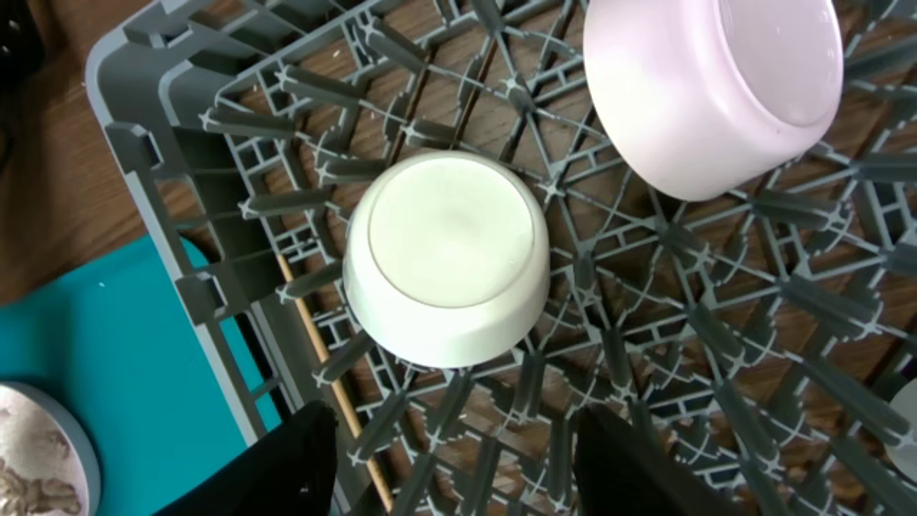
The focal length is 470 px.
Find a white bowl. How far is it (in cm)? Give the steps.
Location: (447, 271)
Edges: (446, 152), (446, 367)
Apparent span = 367 − 152 = 215 px
True span ≈ 11.0 cm
Depth = focal length × true span / apparent span = 470 × 11.0 / 215 = 24.0 cm
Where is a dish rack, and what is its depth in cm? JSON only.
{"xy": [731, 307], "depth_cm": 28.3}
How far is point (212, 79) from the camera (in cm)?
31.4
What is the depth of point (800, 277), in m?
0.259
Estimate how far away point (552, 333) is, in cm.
30.6
